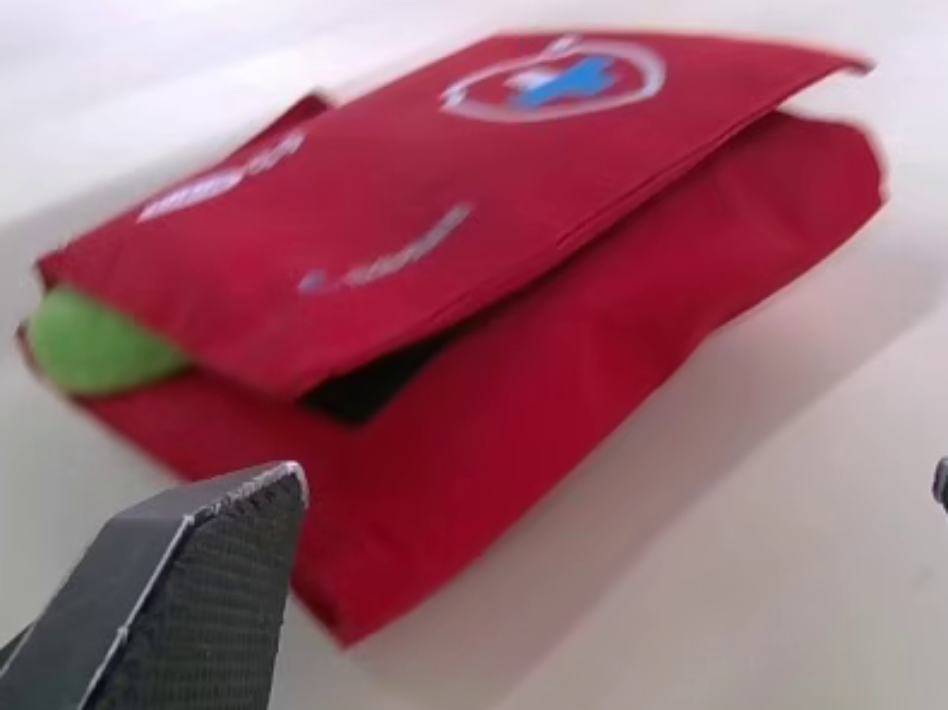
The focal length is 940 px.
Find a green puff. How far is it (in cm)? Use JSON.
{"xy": [90, 346], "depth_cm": 22.1}
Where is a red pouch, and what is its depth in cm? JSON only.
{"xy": [440, 274], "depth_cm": 19.3}
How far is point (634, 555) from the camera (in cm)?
19.7
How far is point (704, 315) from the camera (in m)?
0.21
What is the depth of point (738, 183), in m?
0.23
